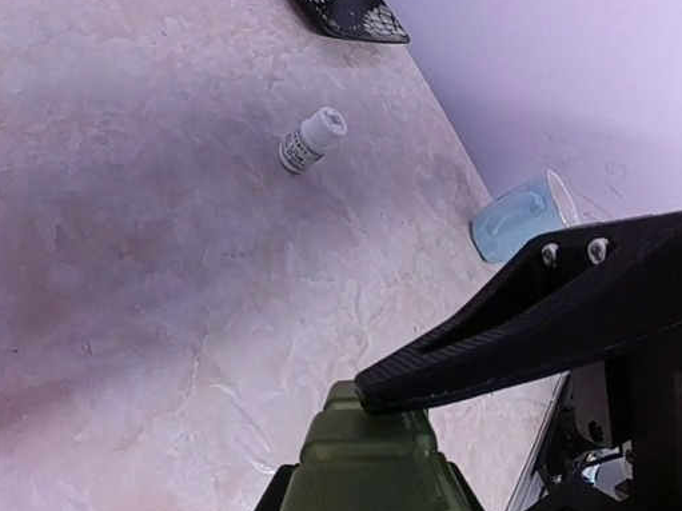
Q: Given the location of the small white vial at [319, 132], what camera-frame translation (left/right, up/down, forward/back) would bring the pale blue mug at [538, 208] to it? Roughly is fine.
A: left: 21 cm / up: 4 cm / back: 14 cm
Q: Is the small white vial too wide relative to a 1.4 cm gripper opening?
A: yes
